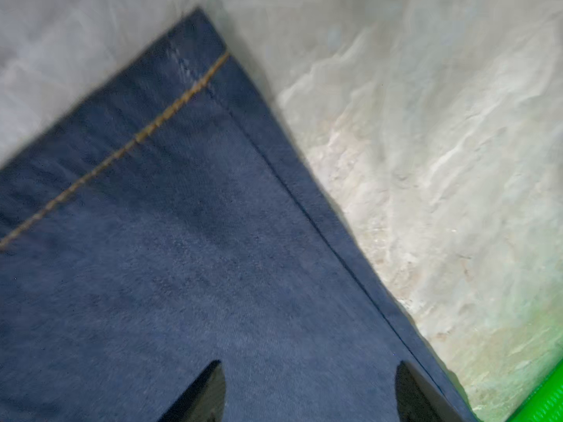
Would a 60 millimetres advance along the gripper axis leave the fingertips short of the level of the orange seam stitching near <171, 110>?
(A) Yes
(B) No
B
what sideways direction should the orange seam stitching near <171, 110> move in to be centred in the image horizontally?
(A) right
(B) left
A
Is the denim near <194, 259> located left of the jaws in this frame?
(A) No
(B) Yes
B
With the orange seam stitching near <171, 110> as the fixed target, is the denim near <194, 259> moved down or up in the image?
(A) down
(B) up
B
